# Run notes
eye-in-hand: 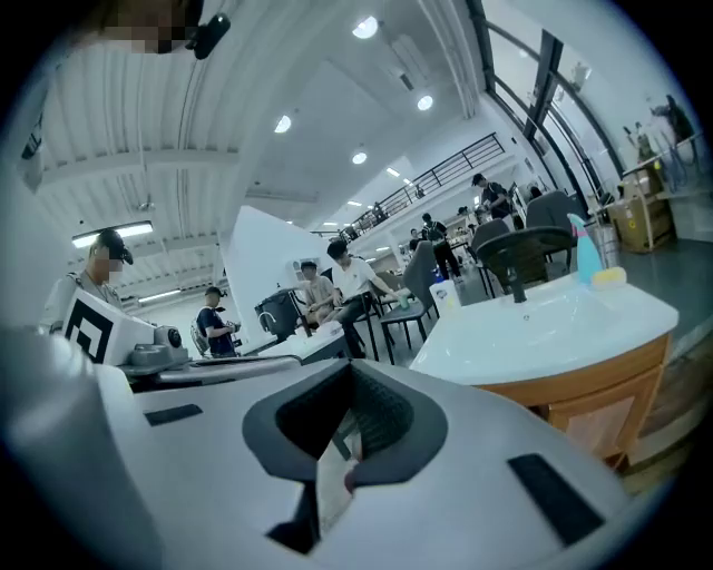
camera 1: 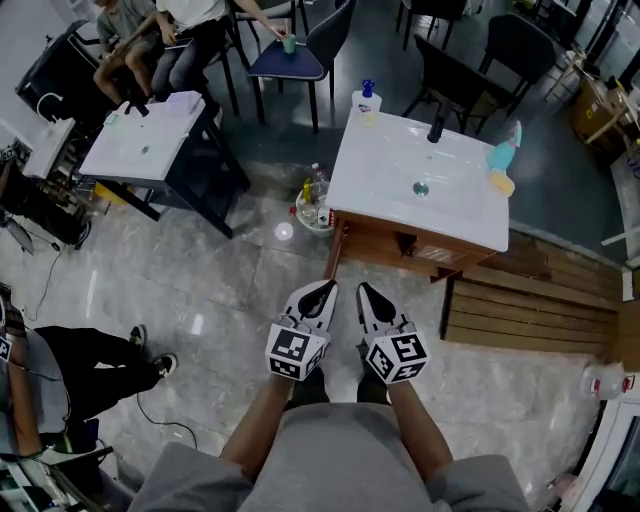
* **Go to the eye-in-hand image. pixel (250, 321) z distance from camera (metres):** 2.42
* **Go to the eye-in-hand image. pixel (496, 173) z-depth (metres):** 3.70
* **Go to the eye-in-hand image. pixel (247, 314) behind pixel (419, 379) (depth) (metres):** 2.37
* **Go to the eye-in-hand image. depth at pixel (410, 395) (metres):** 0.06
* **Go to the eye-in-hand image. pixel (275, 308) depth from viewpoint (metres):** 2.22
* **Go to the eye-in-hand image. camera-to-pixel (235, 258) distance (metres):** 2.63
